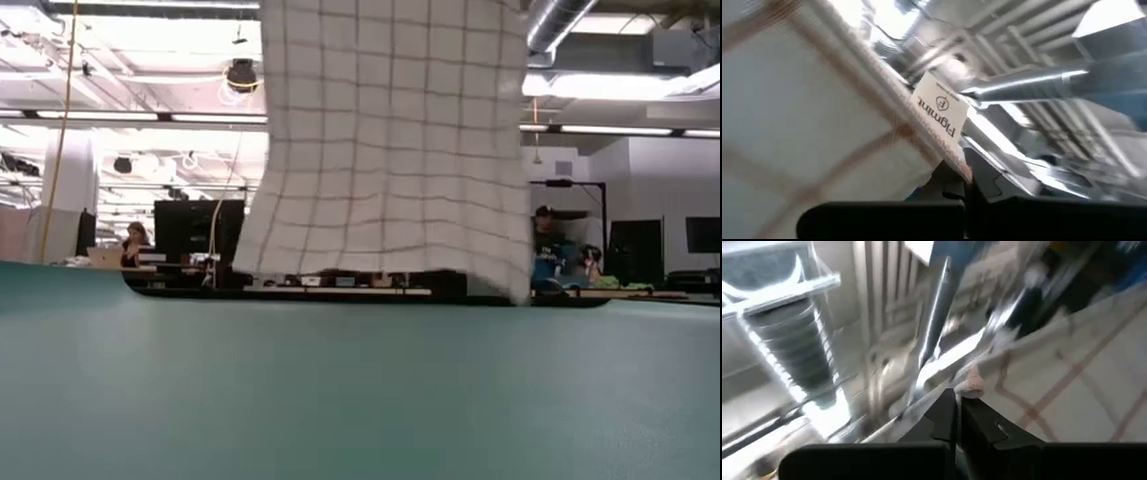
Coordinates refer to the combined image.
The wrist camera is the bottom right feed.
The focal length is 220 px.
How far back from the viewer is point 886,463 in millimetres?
36

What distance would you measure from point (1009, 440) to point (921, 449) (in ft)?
0.108

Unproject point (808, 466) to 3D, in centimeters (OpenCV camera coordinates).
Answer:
(-2.2, 1.8, 3.6)

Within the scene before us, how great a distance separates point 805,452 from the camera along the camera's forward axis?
0.035 meters

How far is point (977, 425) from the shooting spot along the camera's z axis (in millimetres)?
70

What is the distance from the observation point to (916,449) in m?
0.036

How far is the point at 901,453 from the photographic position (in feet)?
0.116

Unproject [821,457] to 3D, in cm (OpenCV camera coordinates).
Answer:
(-1.9, 1.6, 3.6)

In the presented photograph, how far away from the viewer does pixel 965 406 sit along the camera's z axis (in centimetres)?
8.5

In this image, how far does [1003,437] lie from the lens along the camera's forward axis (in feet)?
0.199

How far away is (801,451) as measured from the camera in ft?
0.116

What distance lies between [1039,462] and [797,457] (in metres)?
0.041
